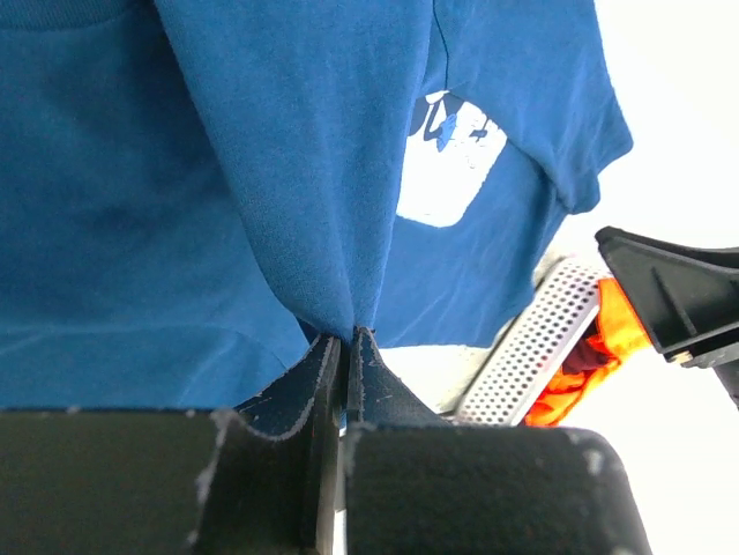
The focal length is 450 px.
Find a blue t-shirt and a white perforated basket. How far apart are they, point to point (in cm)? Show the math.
Blue t-shirt: pixel (188, 222), depth ≈ 18.8 cm
White perforated basket: pixel (537, 343), depth ≈ 61.4 cm
Gap across the image ≈ 32.6 cm
Depth gap = 61.4 - 18.8 = 42.6 cm
Straight-line distance = sqrt(gap across the image^2 + depth gap^2) = sqrt(32.6^2 + 42.6^2) = 53.6 cm
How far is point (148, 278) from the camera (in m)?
0.188
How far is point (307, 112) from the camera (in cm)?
16.0
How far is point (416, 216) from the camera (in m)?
0.318
